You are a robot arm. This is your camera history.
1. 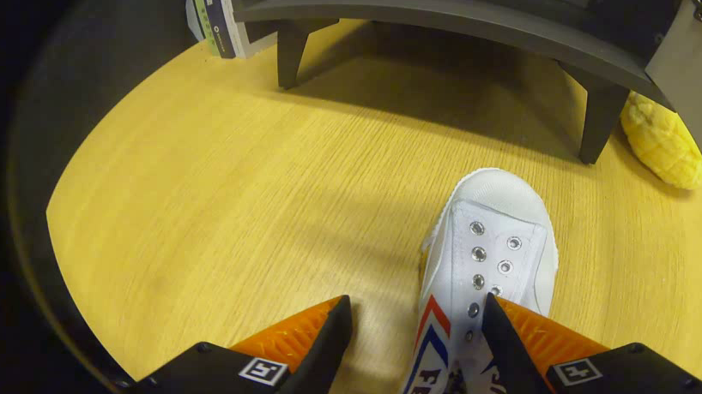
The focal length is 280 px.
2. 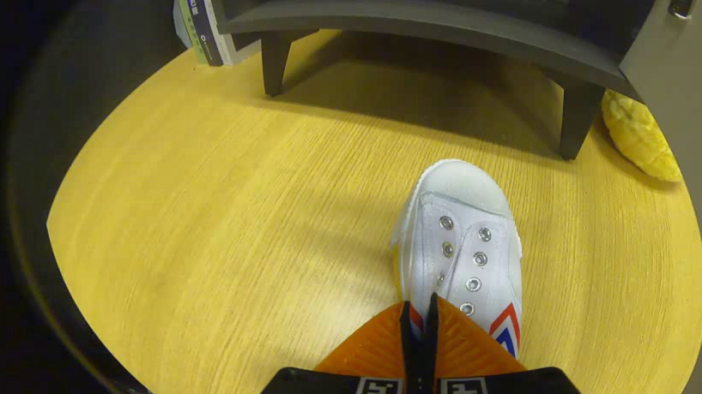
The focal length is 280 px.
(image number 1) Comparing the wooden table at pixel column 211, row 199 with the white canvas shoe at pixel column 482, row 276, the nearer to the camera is the white canvas shoe.
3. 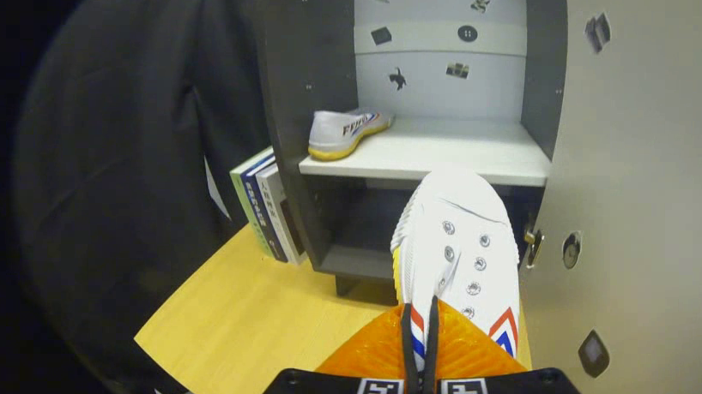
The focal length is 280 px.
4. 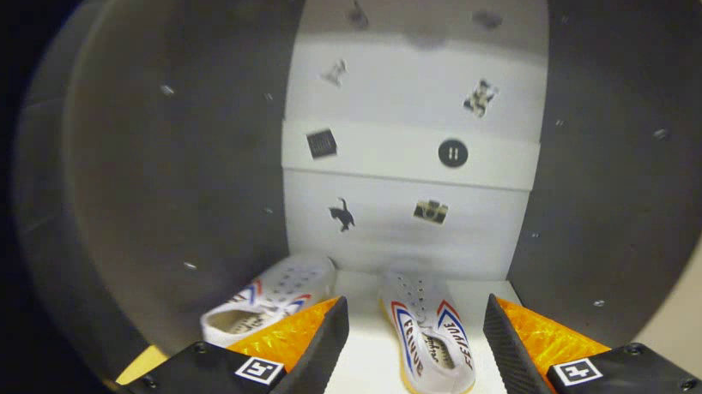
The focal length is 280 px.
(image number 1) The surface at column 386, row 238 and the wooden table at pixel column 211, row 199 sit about 16.8 centimeters from each other.
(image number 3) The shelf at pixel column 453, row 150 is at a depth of 39.7 centimeters.
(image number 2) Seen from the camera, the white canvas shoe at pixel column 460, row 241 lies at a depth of 14.5 centimeters.
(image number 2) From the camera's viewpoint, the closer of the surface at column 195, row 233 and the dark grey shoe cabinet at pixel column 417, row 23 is the dark grey shoe cabinet at pixel column 417, row 23.
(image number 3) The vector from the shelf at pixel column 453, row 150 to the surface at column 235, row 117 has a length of 65.2 centimeters.
